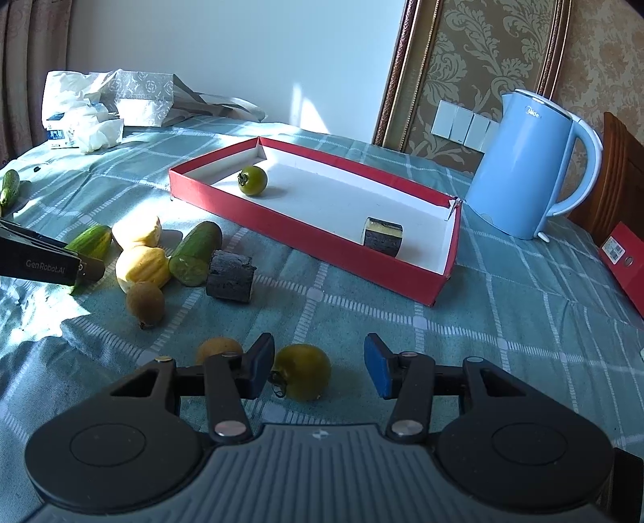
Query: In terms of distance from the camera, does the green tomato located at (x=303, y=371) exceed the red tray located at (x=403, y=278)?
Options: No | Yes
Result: No
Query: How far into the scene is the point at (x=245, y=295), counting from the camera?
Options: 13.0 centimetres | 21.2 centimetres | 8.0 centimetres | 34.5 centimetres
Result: 21.2 centimetres
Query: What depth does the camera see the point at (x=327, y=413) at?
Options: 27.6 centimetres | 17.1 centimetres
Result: 17.1 centimetres
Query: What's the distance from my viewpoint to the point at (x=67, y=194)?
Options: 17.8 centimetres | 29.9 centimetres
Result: 29.9 centimetres
